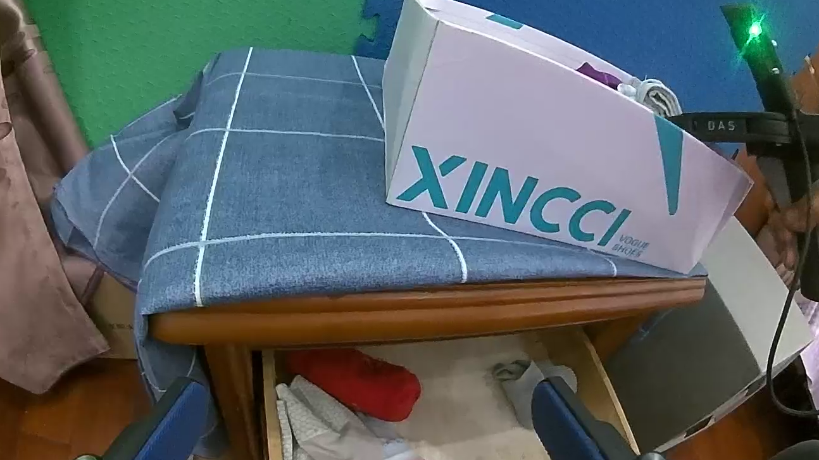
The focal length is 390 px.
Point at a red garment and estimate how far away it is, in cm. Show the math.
Position in the image: (356, 385)
Endpoints: (284, 354), (415, 403)
Apparent span = √((415 − 284)² + (403 − 354)²) = 140 px
True span ≈ 13.1 cm
Distance from the camera = focal length × true span / apparent span = 390 × 13.1 / 140 = 36.5 cm
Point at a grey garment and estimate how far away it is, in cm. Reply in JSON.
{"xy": [331, 455], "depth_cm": 27.4}
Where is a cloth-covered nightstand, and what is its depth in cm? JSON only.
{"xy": [435, 303], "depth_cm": 19.8}
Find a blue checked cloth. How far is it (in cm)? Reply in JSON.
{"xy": [283, 211], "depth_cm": 20.6}
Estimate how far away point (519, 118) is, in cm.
18.8
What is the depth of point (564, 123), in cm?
18.6
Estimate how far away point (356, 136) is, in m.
0.290
